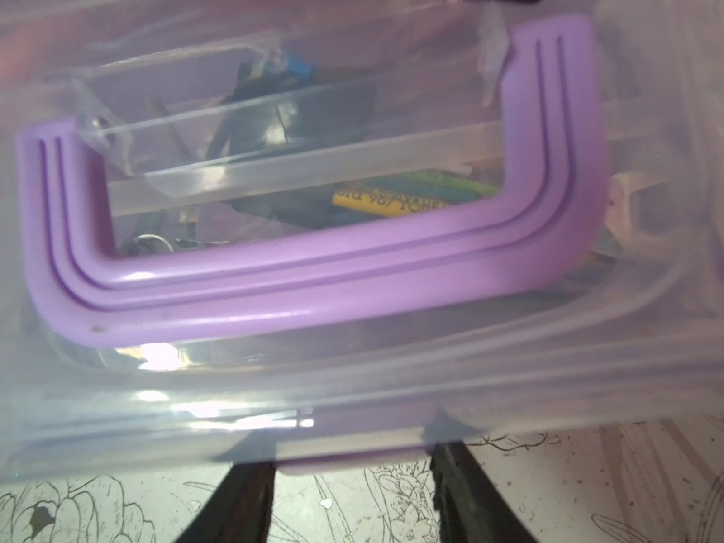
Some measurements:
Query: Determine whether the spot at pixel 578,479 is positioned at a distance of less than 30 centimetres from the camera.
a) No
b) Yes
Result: b) Yes
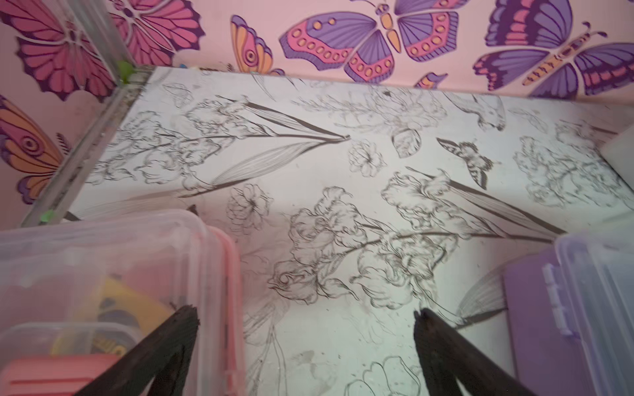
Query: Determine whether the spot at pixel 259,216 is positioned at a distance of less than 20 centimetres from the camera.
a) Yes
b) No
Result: b) No
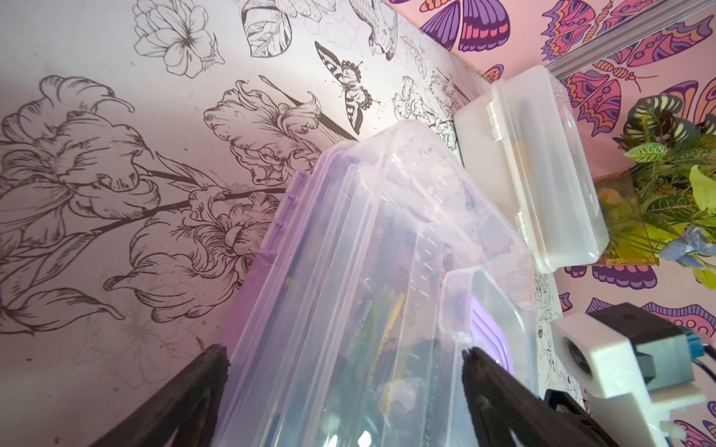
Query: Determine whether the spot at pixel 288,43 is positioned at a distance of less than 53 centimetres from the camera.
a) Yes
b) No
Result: a) Yes
